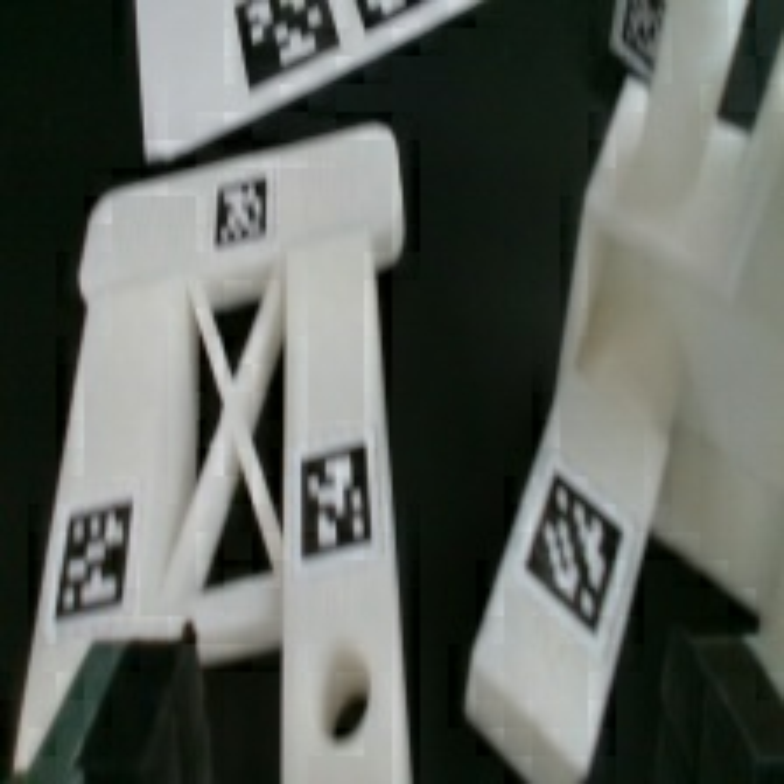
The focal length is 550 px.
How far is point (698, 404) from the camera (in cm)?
16.9
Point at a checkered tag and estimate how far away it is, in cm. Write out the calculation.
Location: (96, 540)
Opposite edges: (65, 556), (124, 563)
Apparent span = sqrt((124 - 65)^2 + (563 - 556)^2) = 59 px
True span: about 1.8 cm
Distance from the camera = focal length * true span / apparent span = 550 * 1.8 / 59 = 16.8 cm
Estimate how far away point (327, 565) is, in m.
0.154
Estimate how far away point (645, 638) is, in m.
0.169
